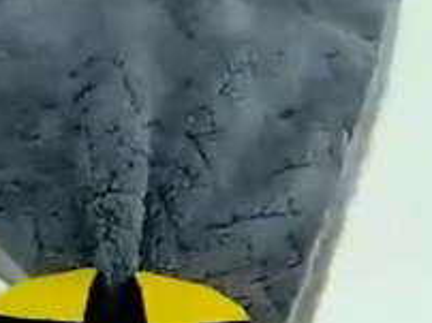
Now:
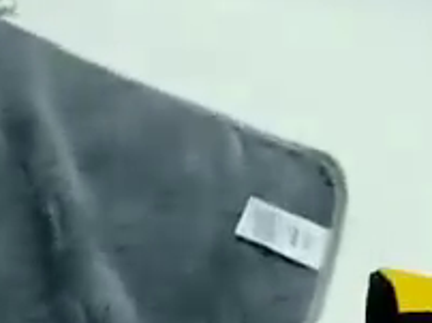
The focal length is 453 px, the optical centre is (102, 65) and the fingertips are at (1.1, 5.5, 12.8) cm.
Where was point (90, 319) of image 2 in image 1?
out of view
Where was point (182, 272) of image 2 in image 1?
out of view
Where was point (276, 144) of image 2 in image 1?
out of view
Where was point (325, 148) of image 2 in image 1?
out of view
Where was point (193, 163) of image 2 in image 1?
out of view
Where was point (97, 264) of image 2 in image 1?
out of view
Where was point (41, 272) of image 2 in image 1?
out of view
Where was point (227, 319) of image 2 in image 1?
[318, 6]
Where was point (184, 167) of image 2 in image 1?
out of view
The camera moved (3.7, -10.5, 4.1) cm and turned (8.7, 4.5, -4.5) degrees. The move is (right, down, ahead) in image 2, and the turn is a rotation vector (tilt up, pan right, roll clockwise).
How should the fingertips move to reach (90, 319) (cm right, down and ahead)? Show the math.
In image 1: out of view, so can't triangulate
Estimated depth: about 17.6 cm
Right of the camera: about -0.5 cm
Down from the camera: about 11.1 cm
From the fingertips = (right, down, depth) - fingertips = (-0.5, 11.1, 17.6) - (1.1, 5.5, 12.8) = (-1.6, 5.6, 4.8) cm
Would closing now pinch that exact spot? no
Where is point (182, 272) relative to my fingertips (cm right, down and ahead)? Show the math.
In image 1: out of view, so can't triangulate
Estimated depth: about 20.0 cm
Right of the camera: about 3.9 cm
Down from the camera: about 10.0 cm
From the fingertips = (right, down, depth) - fingertips = (3.9, 10.0, 20.0) - (1.1, 5.5, 12.8) = (2.8, 4.5, 7.2) cm
Would closing now pinch that exact spot? no
